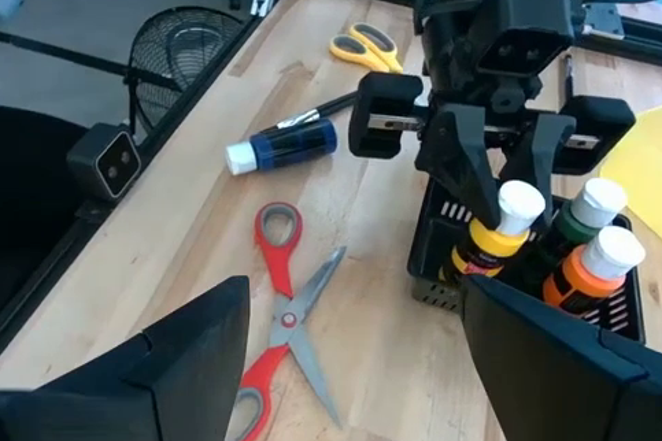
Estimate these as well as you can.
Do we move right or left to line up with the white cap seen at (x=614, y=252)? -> Right for the white cap seen at (x=614, y=252).
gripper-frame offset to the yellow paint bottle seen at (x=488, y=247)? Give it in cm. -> Measured from the fingertips in the gripper frame, the yellow paint bottle seen at (x=488, y=247) lies 9.1 cm right, 5.4 cm down and 15.7 cm forward.
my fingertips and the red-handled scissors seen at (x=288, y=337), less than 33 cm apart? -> yes
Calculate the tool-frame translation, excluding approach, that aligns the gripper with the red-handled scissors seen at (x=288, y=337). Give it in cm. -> The gripper should go 3.5 cm left and 12.7 cm down.
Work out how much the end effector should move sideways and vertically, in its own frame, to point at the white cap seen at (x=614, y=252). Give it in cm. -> In the gripper's frame, pointing the fingers straight at the white cap seen at (x=614, y=252) calls for a shift of 15.9 cm right and 5.0 cm down.
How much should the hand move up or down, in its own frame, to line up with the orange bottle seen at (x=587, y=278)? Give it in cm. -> The up/down offset of the orange bottle seen at (x=587, y=278) from the tool axis, in the gripper frame, is 7.2 cm down.
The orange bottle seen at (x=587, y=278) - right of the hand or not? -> yes
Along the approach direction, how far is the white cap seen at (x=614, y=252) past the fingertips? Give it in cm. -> About 14.0 cm, forward only.
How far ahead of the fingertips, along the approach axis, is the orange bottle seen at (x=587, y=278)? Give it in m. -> About 0.149 m, forward only.
